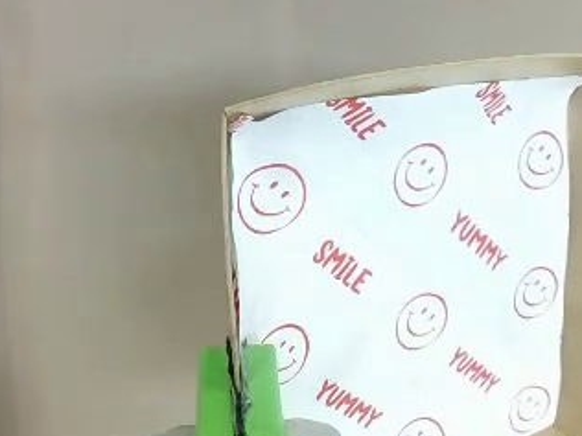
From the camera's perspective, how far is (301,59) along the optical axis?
0.38 m

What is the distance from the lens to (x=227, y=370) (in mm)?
132

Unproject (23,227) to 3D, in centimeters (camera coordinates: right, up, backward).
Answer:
(-15.1, -0.6, -35.7)

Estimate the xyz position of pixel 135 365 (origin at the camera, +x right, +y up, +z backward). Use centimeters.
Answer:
(-8.8, -8.5, -37.1)

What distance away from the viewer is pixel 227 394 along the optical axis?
0.410 ft

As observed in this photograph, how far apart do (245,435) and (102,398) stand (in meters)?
0.28

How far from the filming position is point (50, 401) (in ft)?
1.20

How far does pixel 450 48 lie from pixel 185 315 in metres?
0.22

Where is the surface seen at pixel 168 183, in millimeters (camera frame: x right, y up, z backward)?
(-68, 19, -368)

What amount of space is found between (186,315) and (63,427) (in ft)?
0.34

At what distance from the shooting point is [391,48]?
0.38m

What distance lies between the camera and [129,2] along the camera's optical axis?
0.36m

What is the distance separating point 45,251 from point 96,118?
0.08 metres

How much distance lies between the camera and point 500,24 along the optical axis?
1.289ft

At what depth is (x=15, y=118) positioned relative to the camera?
0.35m

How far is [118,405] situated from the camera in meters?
0.37

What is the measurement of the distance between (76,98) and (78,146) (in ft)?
0.09
